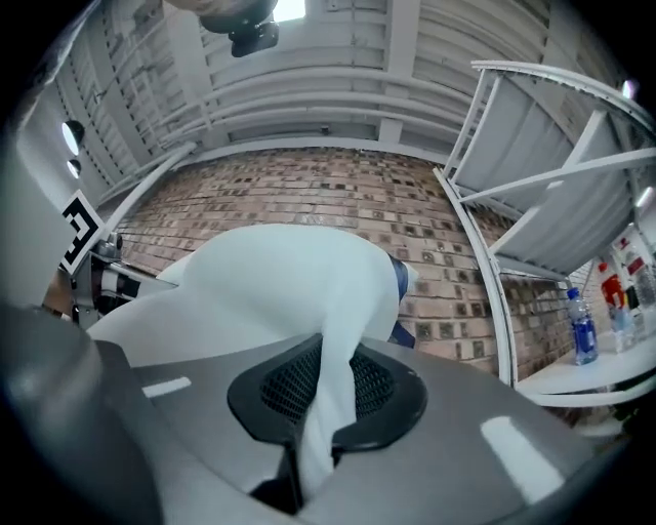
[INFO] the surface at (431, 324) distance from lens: 14.3 in
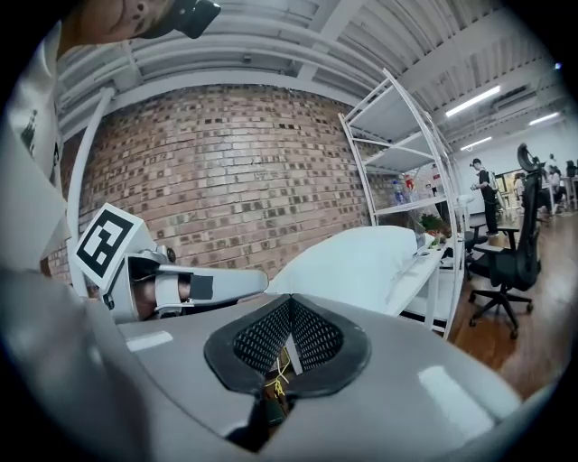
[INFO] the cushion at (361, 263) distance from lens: 11.1 in
